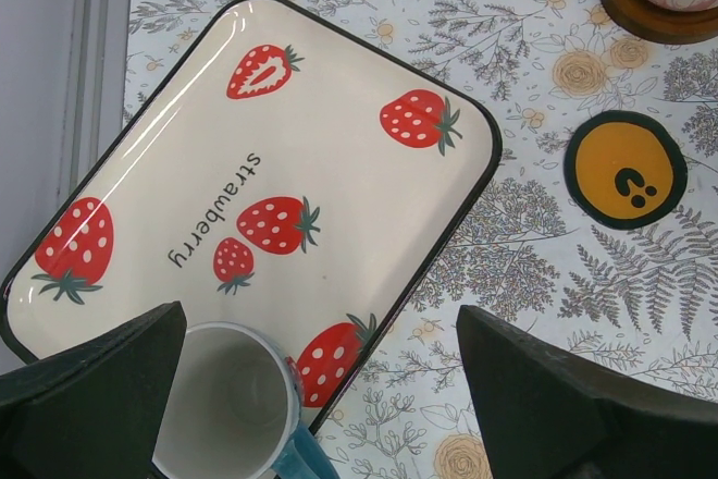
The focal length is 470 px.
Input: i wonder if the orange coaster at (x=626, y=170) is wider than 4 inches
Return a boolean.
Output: false
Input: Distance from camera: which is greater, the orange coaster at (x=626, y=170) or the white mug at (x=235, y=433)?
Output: The orange coaster is farther.
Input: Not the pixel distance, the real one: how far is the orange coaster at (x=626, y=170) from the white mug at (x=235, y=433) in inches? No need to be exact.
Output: About 13 inches.
